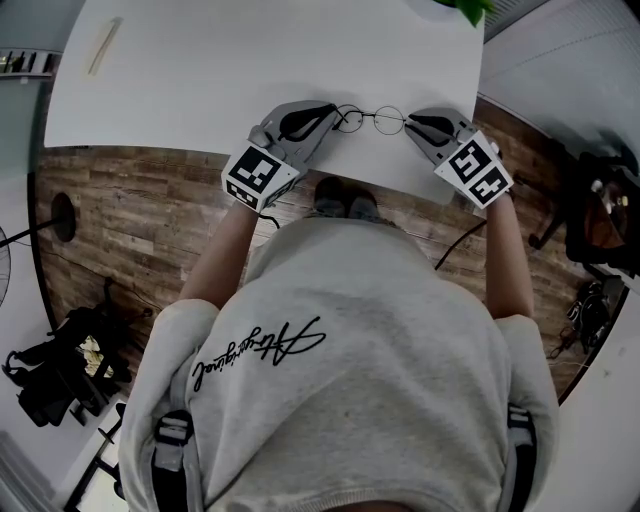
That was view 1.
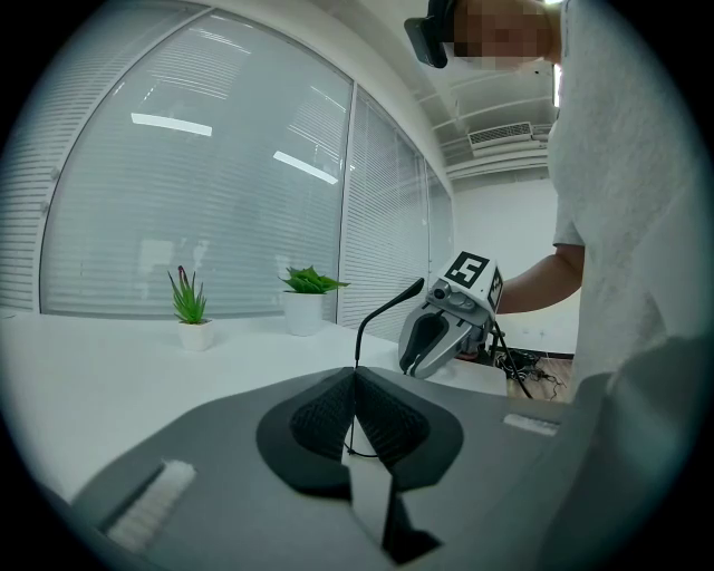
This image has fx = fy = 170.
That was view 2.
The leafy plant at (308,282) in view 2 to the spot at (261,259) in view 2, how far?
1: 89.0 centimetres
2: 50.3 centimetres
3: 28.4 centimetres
3

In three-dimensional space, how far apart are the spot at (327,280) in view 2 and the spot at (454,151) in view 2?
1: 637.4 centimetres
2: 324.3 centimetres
2

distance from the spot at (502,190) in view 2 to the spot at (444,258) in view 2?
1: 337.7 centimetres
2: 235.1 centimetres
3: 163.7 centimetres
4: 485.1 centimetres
3

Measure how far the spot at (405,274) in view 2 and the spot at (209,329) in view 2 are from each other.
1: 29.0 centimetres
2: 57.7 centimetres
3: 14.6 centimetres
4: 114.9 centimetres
4

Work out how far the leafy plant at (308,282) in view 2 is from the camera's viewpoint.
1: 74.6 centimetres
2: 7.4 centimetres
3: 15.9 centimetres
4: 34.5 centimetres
4

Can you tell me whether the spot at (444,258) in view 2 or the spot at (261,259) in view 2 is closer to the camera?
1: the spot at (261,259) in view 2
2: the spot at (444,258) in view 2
1

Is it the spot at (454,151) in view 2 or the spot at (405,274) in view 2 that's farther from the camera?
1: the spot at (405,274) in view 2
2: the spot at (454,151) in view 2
2

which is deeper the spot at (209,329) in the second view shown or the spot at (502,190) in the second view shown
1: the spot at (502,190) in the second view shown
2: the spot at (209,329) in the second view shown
1

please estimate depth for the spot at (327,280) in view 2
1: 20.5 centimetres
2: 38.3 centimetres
2

